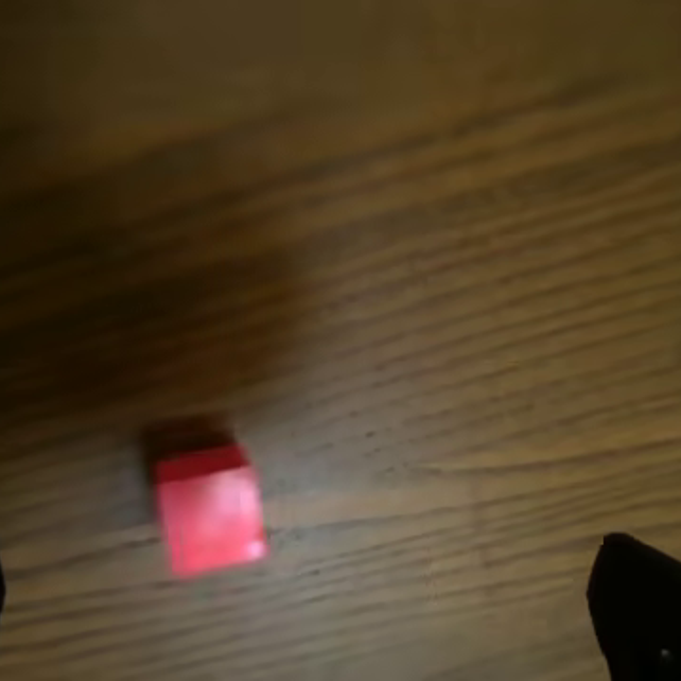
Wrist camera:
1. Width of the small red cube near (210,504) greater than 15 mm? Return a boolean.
true
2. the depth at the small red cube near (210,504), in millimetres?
Close to 166 mm.
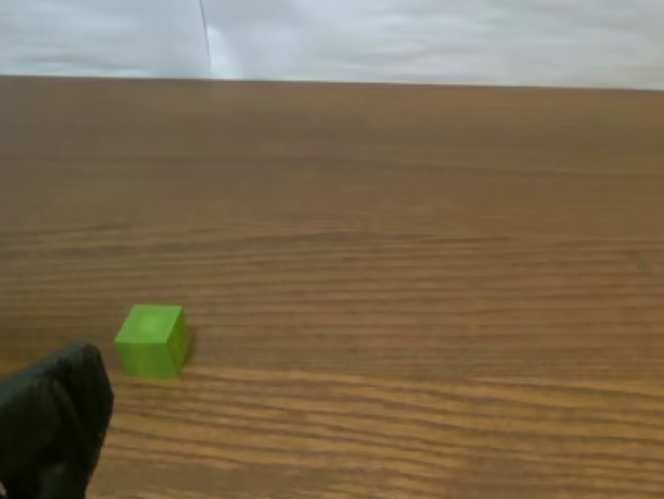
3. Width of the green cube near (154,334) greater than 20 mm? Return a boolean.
true
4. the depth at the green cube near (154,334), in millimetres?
Close to 298 mm.
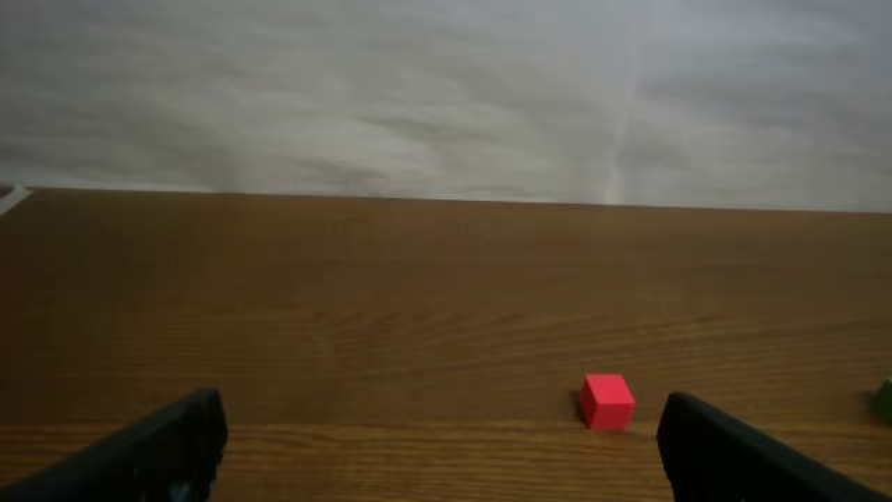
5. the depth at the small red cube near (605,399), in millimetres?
Close to 300 mm.
